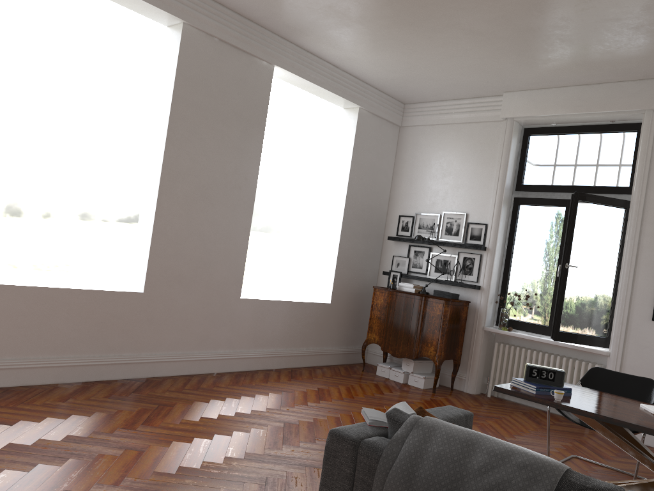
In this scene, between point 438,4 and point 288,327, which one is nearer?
point 438,4

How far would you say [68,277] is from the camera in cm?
1923

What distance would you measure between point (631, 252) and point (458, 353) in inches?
94.8

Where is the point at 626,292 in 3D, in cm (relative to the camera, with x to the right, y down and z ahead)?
(337, 39, 636)

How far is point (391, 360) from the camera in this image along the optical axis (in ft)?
27.4

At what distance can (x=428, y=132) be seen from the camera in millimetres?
8340

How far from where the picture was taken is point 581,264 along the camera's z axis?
21.7ft

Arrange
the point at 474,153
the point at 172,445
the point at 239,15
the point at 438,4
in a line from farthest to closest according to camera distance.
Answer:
the point at 474,153, the point at 239,15, the point at 438,4, the point at 172,445

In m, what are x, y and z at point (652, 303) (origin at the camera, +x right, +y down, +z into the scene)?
(3.57, 0.50, 6.21)

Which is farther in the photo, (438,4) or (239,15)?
(239,15)

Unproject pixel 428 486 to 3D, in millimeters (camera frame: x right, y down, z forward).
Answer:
(436, 982, 2438)

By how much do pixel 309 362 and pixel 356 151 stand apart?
9.86ft

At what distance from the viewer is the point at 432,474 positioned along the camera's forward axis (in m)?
2.46

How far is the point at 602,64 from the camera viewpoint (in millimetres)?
6126

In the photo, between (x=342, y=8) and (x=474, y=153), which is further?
(x=474, y=153)

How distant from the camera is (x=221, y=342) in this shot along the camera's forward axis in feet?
21.5

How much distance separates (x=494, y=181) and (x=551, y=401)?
429 cm

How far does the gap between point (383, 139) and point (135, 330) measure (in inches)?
181

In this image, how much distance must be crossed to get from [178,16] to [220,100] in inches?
36.6

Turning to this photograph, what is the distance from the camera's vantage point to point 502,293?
7.61 m

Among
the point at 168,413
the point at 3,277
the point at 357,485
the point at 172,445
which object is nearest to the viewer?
the point at 357,485

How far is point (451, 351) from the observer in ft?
24.1

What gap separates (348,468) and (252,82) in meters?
4.91
